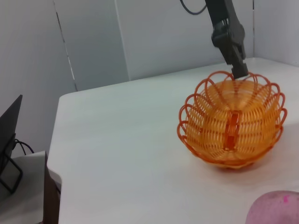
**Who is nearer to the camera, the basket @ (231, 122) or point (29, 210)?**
The basket @ (231, 122)

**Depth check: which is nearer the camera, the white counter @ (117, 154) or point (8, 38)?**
The white counter @ (117, 154)

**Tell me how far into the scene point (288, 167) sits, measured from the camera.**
Around 33.2 centimeters

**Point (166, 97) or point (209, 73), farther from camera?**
Point (209, 73)

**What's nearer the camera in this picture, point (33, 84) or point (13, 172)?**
Point (13, 172)

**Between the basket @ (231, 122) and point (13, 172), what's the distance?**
Around 74.3 centimeters

